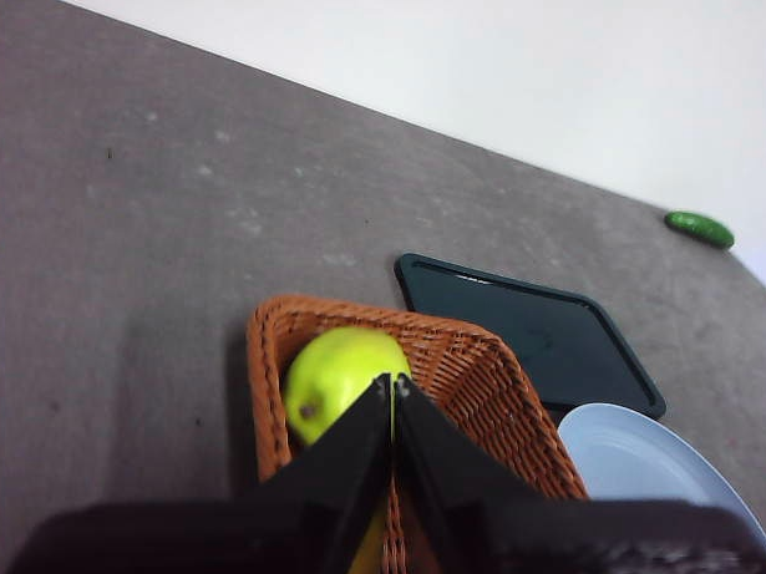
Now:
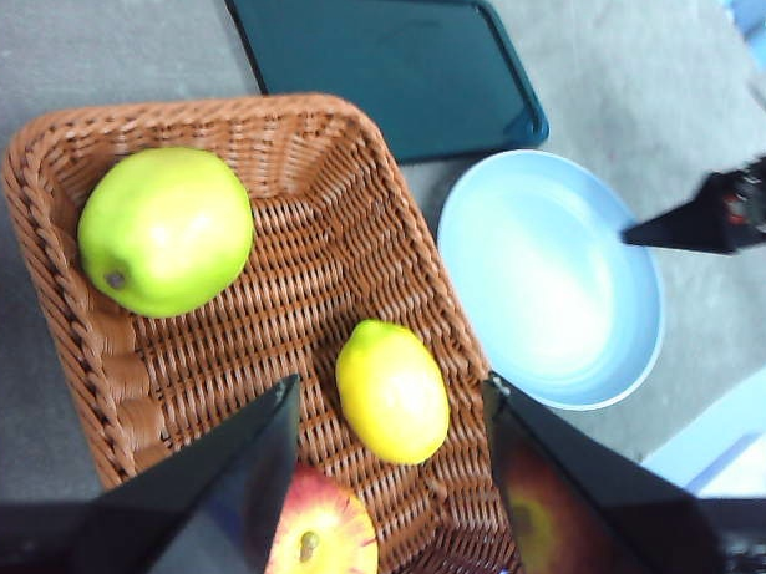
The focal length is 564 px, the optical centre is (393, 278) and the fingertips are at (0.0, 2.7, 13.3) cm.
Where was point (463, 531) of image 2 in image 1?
out of view
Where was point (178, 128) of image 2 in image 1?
[364, 324]
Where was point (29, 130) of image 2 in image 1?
[272, 299]
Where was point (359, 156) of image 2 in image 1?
[497, 374]
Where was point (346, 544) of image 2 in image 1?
out of view
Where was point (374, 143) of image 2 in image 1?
[512, 363]
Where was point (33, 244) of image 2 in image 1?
[260, 370]
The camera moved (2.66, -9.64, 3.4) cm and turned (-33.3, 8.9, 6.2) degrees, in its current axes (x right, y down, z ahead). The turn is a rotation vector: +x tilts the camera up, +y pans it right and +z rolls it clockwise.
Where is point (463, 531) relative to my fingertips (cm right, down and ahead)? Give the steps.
In image 1: out of view, so can't triangulate
Depth by eye: about 31.9 cm
Right of the camera = (x - centre x) * depth / focal length = (463 - 393) * 31.9 / 564 = 4.0 cm
Down from the camera = (y - centre y) * depth / focal length = (531 - 278) * 31.9 / 564 = 14.3 cm
From the fingertips = (right, down, depth) - fingertips = (4.0, 14.3, 31.9) - (0.0, 2.7, 13.3) = (4.0, 11.6, 18.6) cm
Between the fingers? no
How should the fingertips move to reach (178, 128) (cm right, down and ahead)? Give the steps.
In image 1: (364, 324)
Lens distortion: small
With the camera's turn undone = (364, 324) rotated by (33.3, -8.9, -6.2) degrees = (248, -24)
Shift in y = -24 - 128 = -152 px
Pixels from centre = -24 - 278 = -302 px
Depth = (focal length * move down - pixels from centre * move ahead) / shift = (564 * (-9.64) - (-302) * 3.4) / (-152) = (-5436.96 - (-1026.8)) / (-152) = -4410.16 / (-152) = 29.0 cm
Right of the camera: about -10.9 cm
Down from the camera: about -7.6 cm
From the fingertips = (right, down, depth) - fingertips = (-10.9, -7.6, 29.0) - (0.0, 2.7, 13.3) = (-10.9, -10.3, 15.7) cm
Between the fingers? no
